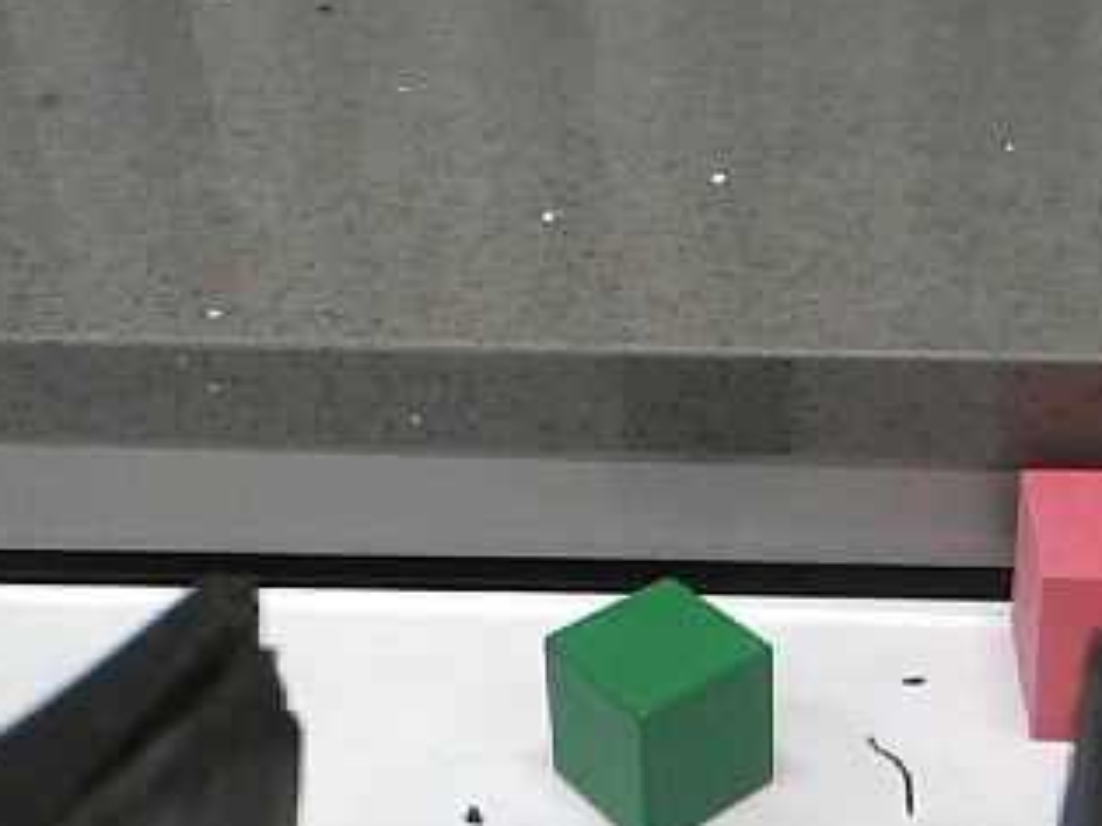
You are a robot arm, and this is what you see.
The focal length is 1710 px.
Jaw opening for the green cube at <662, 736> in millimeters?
74 mm.

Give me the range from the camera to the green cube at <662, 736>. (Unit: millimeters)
471 mm.

